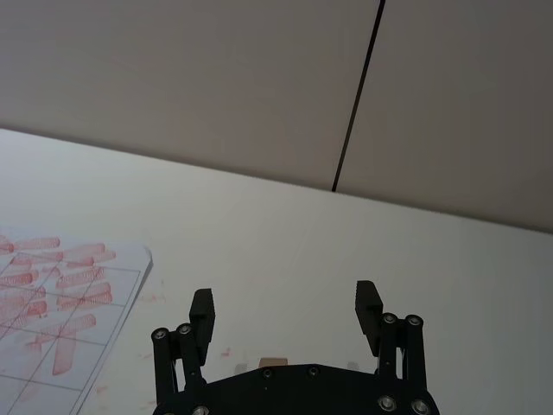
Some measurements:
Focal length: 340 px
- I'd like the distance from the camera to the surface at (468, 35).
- Maybe 0.266m.
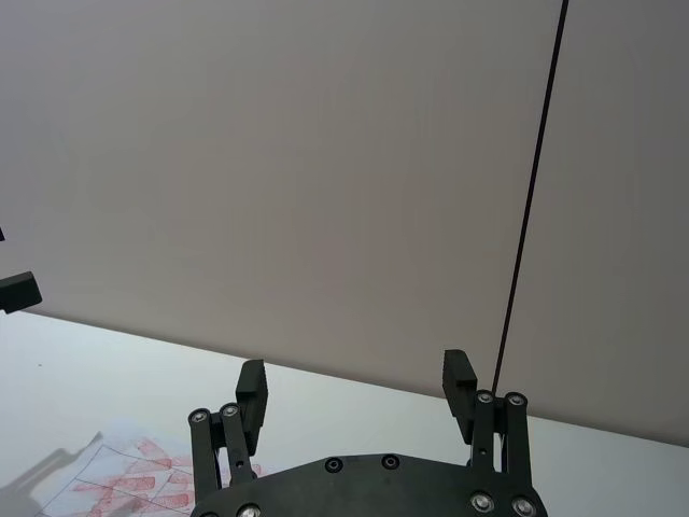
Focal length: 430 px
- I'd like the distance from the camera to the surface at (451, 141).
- Maybe 0.355m.
